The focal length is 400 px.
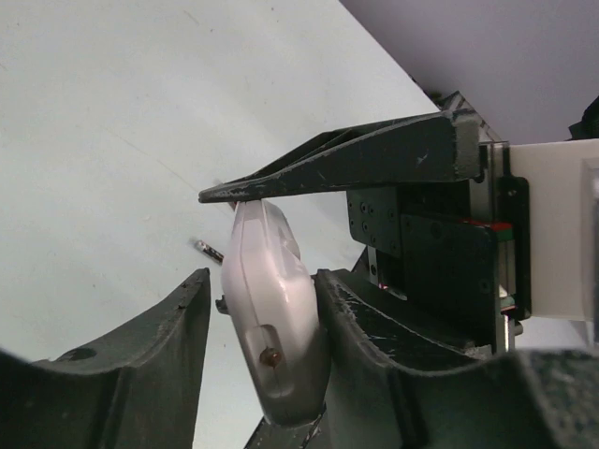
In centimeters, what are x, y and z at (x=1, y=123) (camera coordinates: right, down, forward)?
(-30.8, -10.4, 38.8)

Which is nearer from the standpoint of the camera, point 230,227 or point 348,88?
point 230,227

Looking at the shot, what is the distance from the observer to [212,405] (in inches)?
16.85

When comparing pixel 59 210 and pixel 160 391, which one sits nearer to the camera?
pixel 160 391

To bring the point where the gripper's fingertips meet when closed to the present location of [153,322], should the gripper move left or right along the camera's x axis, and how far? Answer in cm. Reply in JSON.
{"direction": "left", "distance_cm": 2.0}

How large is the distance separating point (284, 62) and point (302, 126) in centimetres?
10.2

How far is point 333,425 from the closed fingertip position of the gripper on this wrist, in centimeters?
5.6

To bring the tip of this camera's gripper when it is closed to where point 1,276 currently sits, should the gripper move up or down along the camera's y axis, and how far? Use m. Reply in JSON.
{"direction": "down", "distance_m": 0.030}

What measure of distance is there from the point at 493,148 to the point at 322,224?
41.6 cm

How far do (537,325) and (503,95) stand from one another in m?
0.401

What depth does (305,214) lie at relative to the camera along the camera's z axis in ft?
1.787

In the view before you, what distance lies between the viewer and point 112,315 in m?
0.399

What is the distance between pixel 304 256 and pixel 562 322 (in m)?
0.535

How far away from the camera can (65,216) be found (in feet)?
1.306

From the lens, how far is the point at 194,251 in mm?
458

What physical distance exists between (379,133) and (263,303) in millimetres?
81

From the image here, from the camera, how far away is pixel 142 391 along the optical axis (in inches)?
2.66

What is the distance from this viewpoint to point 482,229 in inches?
5.47

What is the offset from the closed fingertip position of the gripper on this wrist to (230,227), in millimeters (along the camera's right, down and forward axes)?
(-71, -15, 338)

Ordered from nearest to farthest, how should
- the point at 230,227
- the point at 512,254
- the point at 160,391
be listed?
the point at 160,391
the point at 512,254
the point at 230,227

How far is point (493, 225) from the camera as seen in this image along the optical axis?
141mm

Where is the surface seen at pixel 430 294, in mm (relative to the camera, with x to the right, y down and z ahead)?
(53, 29, 169)

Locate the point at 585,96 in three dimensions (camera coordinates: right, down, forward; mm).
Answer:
(443, -199, 660)

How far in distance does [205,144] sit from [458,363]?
46.5 centimetres

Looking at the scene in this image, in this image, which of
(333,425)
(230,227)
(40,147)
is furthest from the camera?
(230,227)

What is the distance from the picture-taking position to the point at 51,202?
0.395 metres

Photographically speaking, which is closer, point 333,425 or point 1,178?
point 333,425
